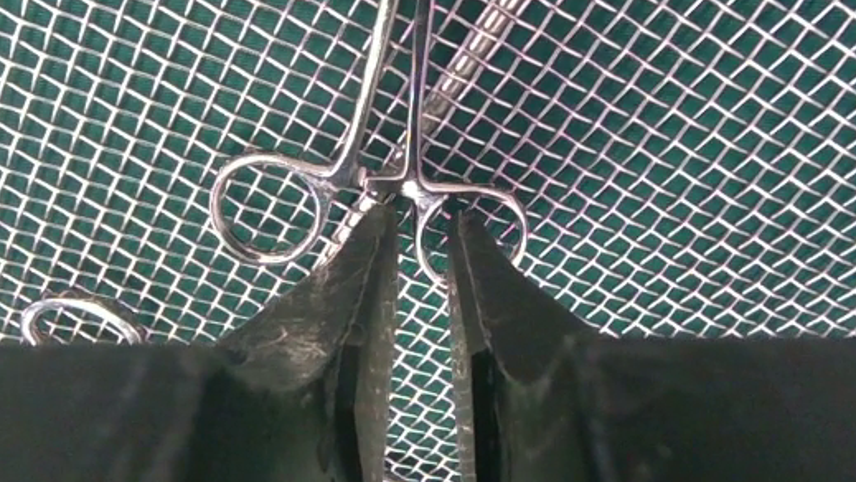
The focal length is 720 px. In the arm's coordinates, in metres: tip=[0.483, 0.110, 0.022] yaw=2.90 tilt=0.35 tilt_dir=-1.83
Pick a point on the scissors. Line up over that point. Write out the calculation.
Scissors: pixel (332, 175)
Going straight down, the gripper lands at: (418, 225)
Offset right in the picture ~ -0.017 m
Offset up in the picture ~ 0.012 m
Picture right, in the arm's axes = (cos(yaw), sin(yaw)) = (cos(2.90), sin(2.90)) = (-0.971, 0.239)
Picture up, in the arm's axes = (-sin(yaw), cos(yaw)) = (-0.239, -0.971)
Move = offset right * picture right + offset up * picture up = -0.017 * (-0.971, 0.239) + 0.012 * (-0.239, -0.971) = (0.014, -0.016) m
Goal = tip + move = (0.483, 0.110) + (0.014, -0.016) = (0.497, 0.094) m
Length of the move = sqrt(0.014**2 + (-0.016)**2) = 0.021 m
Lined up before the move (within 0.02 m)? 0.021 >= 0.02, so no
